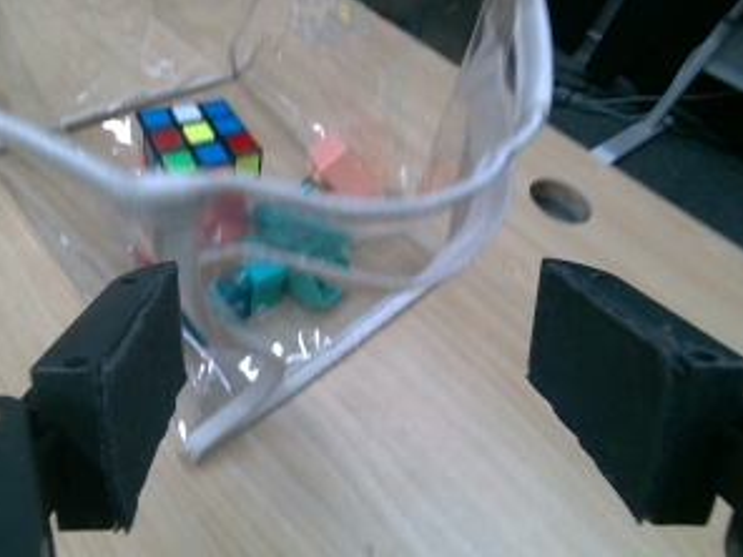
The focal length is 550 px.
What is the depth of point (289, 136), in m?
0.410
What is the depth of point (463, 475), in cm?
26.3
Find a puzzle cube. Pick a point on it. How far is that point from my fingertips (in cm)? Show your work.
Where the fingertips would meet: at (353, 287), depth ≈ 11.2 cm
Puzzle cube: at (199, 139), depth ≈ 29.9 cm
Ahead = object depth - fingertip depth = 29.9 - 11.2 = 18.7 cm
Right of the fingertips ≈ -7.0 cm
Down from the fingertips ≈ -7.0 cm
Straight-line distance = √(ahead² + right² + down²) = √(18.7² + (-7.0)² + (-7.0)²) = 21.2 cm
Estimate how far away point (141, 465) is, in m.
0.075
